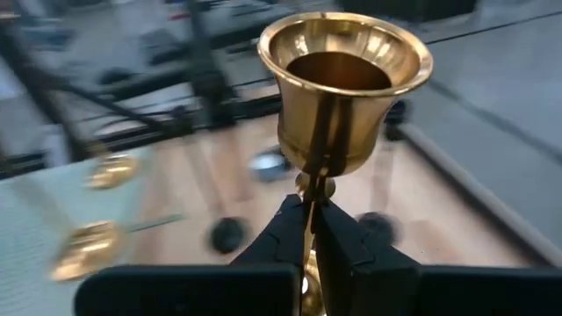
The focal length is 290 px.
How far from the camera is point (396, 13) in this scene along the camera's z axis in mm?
3885

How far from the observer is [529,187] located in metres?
1.518

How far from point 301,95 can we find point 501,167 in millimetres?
2052

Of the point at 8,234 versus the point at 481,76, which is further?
the point at 481,76

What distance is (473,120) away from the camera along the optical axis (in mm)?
2034

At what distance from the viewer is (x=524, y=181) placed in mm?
1559

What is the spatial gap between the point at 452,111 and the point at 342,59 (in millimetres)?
2464

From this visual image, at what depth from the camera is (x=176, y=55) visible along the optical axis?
1.044 meters

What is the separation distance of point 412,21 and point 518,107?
226.6cm

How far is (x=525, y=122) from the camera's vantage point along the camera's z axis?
6.329 feet

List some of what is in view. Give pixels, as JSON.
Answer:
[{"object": "gold candle holder", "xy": [344, 88]}]

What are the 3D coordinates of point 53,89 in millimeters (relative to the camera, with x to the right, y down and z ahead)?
(-507, -154, 622)

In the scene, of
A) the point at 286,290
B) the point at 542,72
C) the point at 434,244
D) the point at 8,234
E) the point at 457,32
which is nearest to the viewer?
the point at 286,290

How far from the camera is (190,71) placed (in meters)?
0.649

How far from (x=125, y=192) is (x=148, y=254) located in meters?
0.159

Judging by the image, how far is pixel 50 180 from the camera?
38.8 cm

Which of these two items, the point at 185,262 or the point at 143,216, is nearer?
the point at 185,262

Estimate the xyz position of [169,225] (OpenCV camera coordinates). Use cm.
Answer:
(-19.9, 11.6, 49.8)
